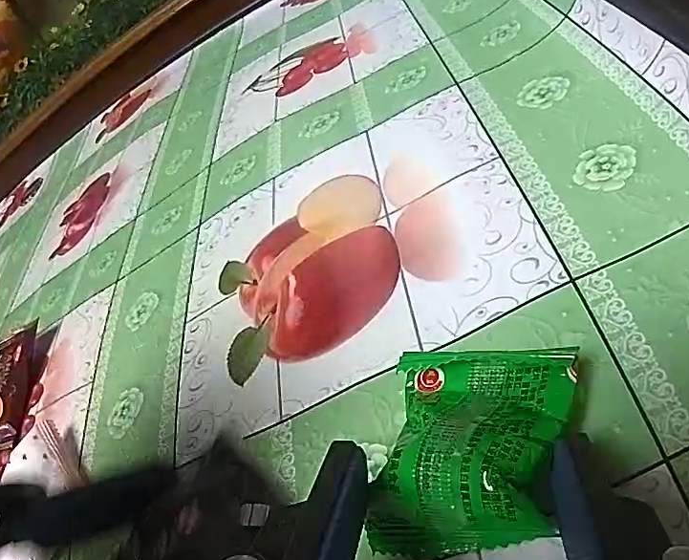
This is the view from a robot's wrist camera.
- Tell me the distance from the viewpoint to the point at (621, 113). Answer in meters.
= 0.182
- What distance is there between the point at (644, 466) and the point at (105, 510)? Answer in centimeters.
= 15.8
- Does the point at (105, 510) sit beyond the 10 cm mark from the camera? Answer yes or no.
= yes
